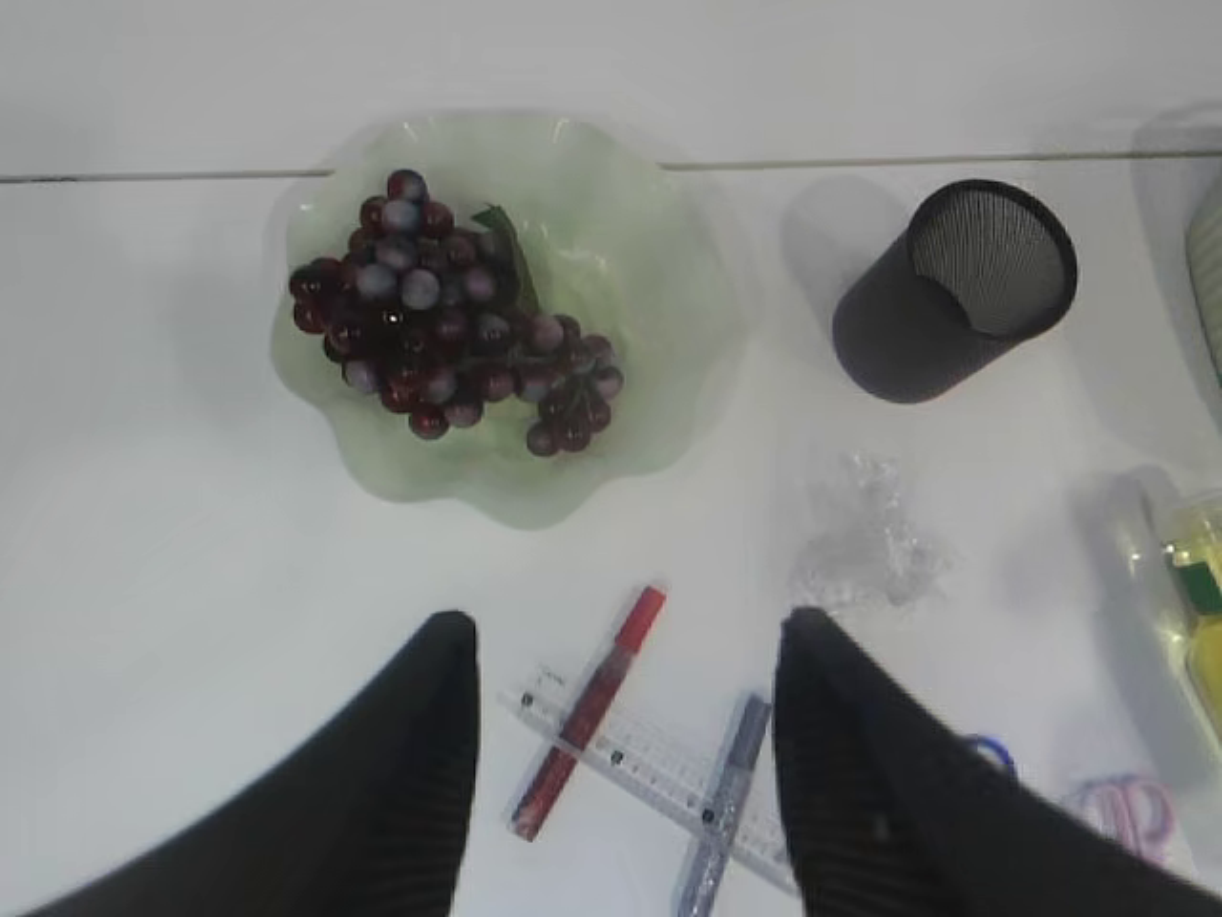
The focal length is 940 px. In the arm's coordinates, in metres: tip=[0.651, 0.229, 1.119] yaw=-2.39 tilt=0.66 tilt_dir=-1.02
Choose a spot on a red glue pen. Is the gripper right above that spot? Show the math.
Red glue pen: pixel (606, 686)
Going straight down, the gripper lands at: (510, 689)
Offset right in the picture ≈ 0.045 m
Offset up in the picture ≈ 0.002 m
Picture right, in the arm's axes = (cos(yaw), sin(yaw)) = (cos(-2.39), sin(-2.39)) = (-0.731, -0.683)
Picture up, in the arm's axes = (-sin(yaw), cos(yaw)) = (0.683, -0.731)
Move = offset right · picture right + offset up · picture up = 0.045 · (-0.731, -0.683) + 0.002 · (0.683, -0.731) = (-0.032, -0.032) m
Target = tip + move = (0.651, 0.229) + (-0.032, -0.032) = (0.619, 0.197) m
Length of the move = √((-0.032)² + (-0.032)²) = 0.045 m
Lined up (within 0.02 m)? 0.045 ≥ 0.02, so no
